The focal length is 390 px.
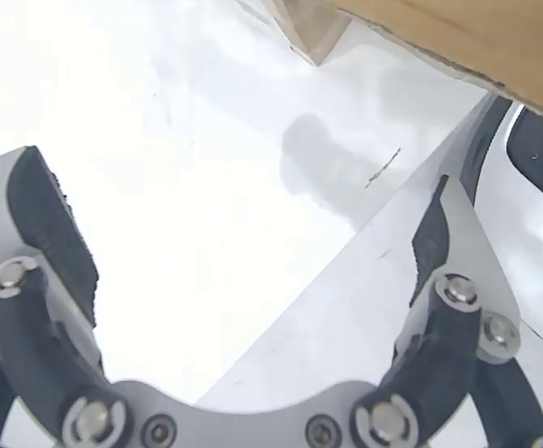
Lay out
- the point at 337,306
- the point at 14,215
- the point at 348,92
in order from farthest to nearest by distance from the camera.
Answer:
the point at 337,306 > the point at 348,92 > the point at 14,215

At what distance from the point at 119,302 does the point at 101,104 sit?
0.178 m

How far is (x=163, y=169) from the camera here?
31.7 centimetres

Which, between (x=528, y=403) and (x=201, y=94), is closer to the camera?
(x=528, y=403)

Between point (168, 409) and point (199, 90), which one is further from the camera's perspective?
point (199, 90)

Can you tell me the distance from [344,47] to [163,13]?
0.490ft

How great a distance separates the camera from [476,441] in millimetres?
946

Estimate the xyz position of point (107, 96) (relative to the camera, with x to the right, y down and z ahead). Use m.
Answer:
(-0.143, -0.110, 0.315)

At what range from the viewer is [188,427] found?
6.5 centimetres

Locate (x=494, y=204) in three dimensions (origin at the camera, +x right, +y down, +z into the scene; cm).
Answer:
(31.3, -2.7, 55.6)

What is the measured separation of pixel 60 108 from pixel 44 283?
11.96 inches

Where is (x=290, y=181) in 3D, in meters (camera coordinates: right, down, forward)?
(0.015, -0.032, 0.297)

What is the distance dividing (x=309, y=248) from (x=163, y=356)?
0.166 metres

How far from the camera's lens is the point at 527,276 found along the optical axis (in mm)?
547

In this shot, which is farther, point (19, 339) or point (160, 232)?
point (160, 232)

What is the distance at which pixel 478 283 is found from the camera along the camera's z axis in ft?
0.316

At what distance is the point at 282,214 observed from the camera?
30.4cm

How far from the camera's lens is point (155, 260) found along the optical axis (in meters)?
0.336

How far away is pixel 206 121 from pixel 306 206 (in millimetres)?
104

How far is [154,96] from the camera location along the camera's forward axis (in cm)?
30.6

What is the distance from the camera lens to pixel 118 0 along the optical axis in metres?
0.295

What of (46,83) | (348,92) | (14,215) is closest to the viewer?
(14,215)

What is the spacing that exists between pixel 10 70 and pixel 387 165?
0.351 metres
